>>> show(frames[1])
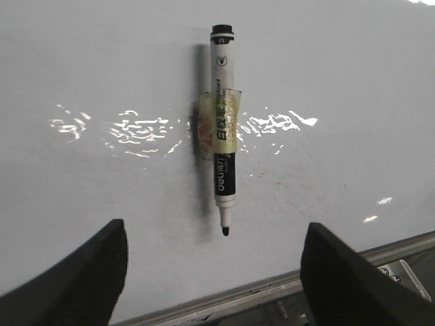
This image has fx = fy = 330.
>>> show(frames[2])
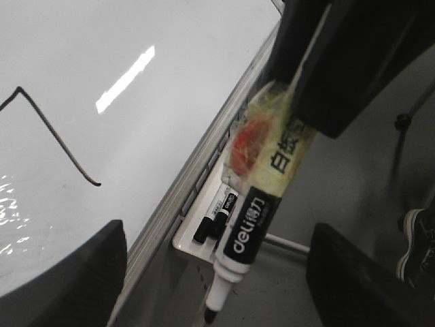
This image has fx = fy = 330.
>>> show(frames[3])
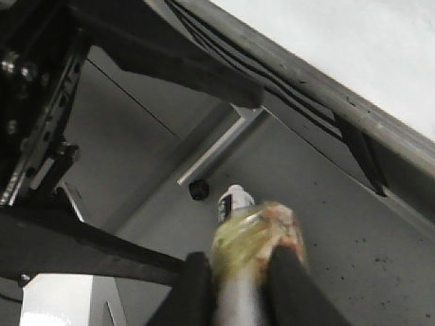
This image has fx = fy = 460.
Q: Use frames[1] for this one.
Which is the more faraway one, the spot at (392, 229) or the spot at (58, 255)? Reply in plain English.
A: As for the spot at (392, 229) and the spot at (58, 255), the farther away is the spot at (392, 229).
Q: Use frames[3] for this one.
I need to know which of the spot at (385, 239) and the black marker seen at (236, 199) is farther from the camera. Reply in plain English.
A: Ranking the spot at (385, 239) and the black marker seen at (236, 199) by depth, the farther comes out as the spot at (385, 239).
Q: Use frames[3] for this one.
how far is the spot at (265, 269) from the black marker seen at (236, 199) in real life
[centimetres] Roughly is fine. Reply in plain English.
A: The vector from the black marker seen at (236, 199) to the spot at (265, 269) has a length of 5 centimetres.
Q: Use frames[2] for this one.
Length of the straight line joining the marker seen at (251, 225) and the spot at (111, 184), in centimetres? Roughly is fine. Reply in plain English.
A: The vector from the marker seen at (251, 225) to the spot at (111, 184) has a length of 16 centimetres.
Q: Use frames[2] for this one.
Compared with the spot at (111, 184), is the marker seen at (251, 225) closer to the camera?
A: yes
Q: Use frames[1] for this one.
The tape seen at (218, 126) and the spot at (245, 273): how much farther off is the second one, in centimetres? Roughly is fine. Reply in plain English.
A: Measured from the camera, the spot at (245, 273) sits behind the tape seen at (218, 126) by 5 centimetres.
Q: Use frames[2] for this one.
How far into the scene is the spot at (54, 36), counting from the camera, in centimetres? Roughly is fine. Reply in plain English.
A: Measured from the camera, the spot at (54, 36) is 25 centimetres away.
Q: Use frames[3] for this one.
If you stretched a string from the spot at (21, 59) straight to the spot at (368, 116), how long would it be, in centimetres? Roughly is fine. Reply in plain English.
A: Between the spot at (21, 59) and the spot at (368, 116), the distance is 21 centimetres.
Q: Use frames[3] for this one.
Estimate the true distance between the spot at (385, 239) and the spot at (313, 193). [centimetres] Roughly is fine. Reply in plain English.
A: The spot at (385, 239) and the spot at (313, 193) sit about 23 centimetres from each other.
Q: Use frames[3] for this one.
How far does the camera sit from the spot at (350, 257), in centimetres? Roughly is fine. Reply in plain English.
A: Looking through the camera, the spot at (350, 257) is about 112 centimetres away.
